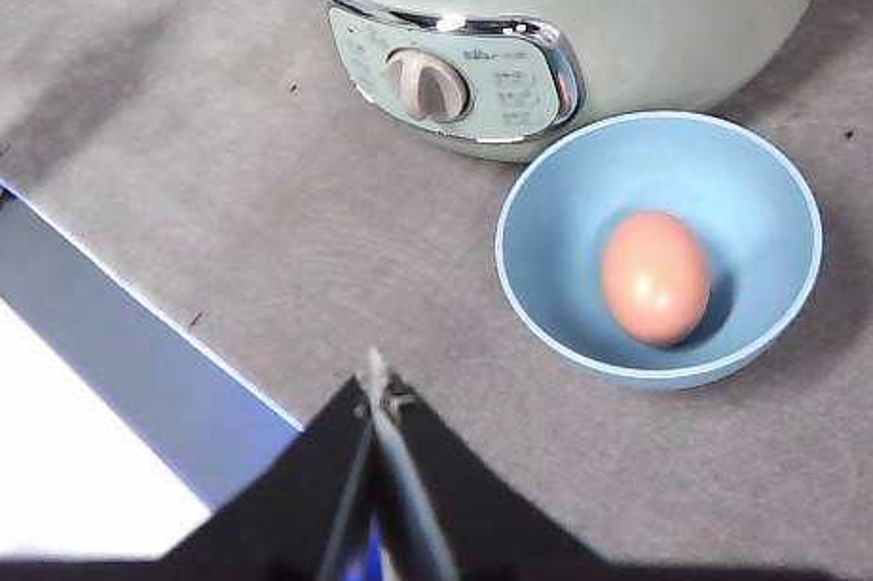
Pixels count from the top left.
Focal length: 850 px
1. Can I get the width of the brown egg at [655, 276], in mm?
43 millimeters
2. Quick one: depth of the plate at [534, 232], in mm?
370 millimeters
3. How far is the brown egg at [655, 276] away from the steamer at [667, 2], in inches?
4.2 inches
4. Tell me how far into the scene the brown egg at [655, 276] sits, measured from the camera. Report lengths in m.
0.343 meters
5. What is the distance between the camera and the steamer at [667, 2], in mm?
332 millimeters
